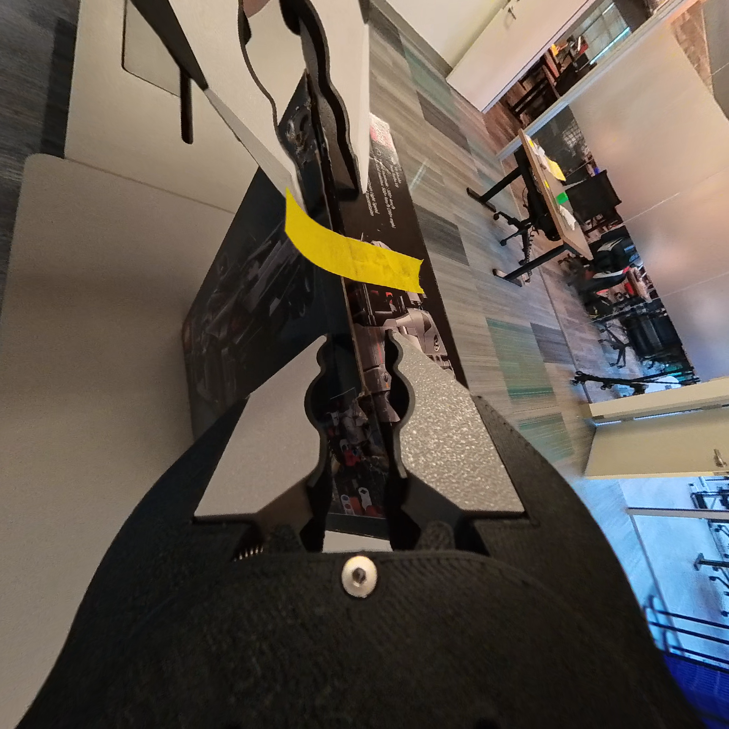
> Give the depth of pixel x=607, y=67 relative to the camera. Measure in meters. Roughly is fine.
3.5m.
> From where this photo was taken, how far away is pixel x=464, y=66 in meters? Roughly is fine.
4.0m.
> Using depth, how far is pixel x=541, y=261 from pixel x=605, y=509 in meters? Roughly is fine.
2.5m.
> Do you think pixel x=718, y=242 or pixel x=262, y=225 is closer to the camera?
Pixel x=262, y=225.
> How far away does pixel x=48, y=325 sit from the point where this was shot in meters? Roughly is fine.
0.4m.
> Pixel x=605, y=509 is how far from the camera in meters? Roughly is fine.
3.0m.
